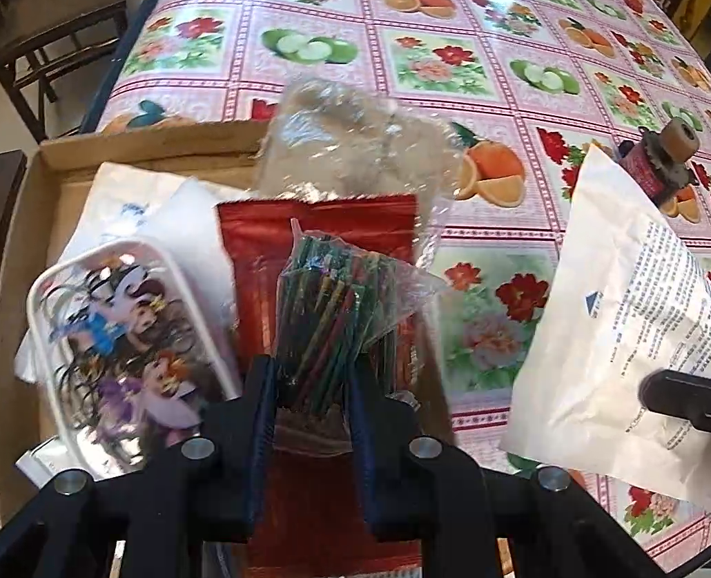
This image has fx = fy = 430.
what depth is the point at (338, 65) at
I need it in m. Tell me briefly.
The scene depth at the point at (338, 65) is 0.327 meters.
Tell me how far into the scene the small brown spool near (669, 157) sits, measured from the camera. I need it in m. Use a full sentence.
The distance between the lens and the small brown spool near (669, 157) is 0.273 meters.
Determine whether the point at (10, 302) is located at a distance greater than 0.09 meters from the camera. (Y/N)
Y.
From the camera's point of view, is the white printed packet near (620, 329) or the red foil pouch near (259, 237) farther away? Use a full sentence.
Between the white printed packet near (620, 329) and the red foil pouch near (259, 237), the one that lies farther from the camera is the red foil pouch.
Is it the case that the sticks near (323, 316) lies farther from the camera than the shallow brown cardboard box near (54, 163)? (Y/N)
N.
How far from the small brown spool near (669, 157) is the sticks near (323, 316)? I need it in m. Use a full sentence.
The Euclidean distance from the sticks near (323, 316) to the small brown spool near (669, 157) measures 0.334 meters.
closest to cam between the point at (97, 292) and the point at (522, 53)? Use a full sentence.
Comparing the point at (97, 292) and the point at (522, 53), the smaller distance from the camera belongs to the point at (97, 292).
